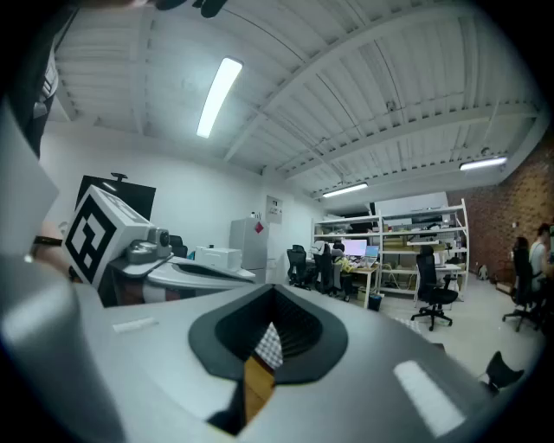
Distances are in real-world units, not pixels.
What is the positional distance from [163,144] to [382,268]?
4953 mm

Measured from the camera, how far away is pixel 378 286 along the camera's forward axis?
2111 mm

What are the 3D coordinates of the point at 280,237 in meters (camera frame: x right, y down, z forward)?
(0.079, 0.435, 2.836)

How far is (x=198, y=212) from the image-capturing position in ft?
6.82

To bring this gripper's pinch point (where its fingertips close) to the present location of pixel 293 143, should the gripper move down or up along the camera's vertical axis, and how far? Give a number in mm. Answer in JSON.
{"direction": "up", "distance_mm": 1485}

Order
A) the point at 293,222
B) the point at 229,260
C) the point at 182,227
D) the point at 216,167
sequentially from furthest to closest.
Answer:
the point at 293,222 → the point at 216,167 → the point at 182,227 → the point at 229,260

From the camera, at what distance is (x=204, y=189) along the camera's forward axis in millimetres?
2205

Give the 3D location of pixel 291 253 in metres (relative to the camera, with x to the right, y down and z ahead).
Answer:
(0.264, 0.688, 2.421)

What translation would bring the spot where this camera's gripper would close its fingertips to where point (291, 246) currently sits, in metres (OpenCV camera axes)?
(0.336, 0.621, 2.931)

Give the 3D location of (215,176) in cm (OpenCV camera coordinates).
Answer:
(-120.2, -81.5, 238.2)

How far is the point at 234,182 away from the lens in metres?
2.61

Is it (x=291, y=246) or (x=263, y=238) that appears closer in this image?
(x=263, y=238)

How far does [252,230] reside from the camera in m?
2.02

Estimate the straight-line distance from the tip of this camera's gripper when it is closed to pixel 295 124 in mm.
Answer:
2527

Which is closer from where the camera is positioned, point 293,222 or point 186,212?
point 186,212

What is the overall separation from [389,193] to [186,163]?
174.52 inches

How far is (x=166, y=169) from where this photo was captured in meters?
1.83

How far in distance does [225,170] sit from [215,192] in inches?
21.31

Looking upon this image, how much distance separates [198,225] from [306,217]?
8.804 feet

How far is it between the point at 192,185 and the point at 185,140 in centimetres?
100.0

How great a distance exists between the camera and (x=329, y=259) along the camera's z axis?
6.372ft

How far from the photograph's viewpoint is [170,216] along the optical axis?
1.78 metres

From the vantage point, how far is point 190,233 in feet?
6.35

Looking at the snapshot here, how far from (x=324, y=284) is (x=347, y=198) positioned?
2365mm

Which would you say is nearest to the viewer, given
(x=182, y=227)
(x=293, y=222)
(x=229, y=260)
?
(x=229, y=260)

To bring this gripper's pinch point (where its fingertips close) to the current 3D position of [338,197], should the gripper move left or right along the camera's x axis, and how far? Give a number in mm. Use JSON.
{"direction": "right", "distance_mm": 1689}

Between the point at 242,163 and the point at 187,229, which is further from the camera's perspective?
the point at 242,163
